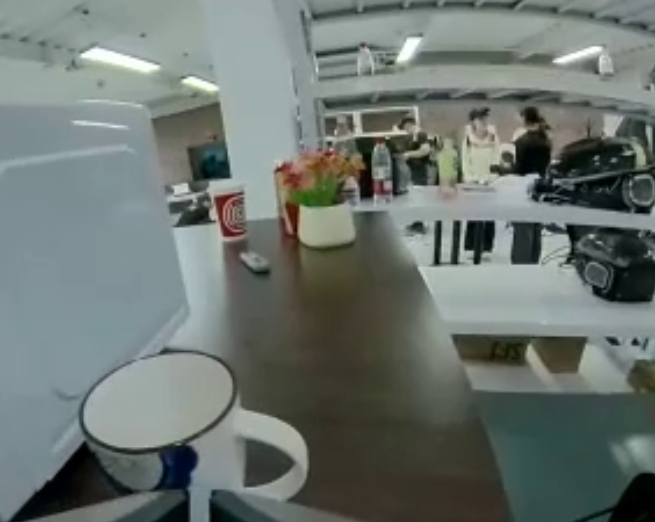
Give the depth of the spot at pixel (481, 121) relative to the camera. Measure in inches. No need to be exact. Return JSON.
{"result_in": 138}
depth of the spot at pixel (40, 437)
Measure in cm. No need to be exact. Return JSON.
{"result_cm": 14}
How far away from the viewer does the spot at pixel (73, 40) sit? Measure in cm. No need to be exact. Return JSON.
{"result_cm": 271}
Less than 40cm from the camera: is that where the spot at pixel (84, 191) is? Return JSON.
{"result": true}
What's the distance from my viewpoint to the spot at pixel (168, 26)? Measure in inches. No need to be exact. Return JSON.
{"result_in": 125}
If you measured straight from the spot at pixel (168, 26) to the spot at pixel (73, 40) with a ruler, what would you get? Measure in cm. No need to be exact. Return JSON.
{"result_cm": 98}
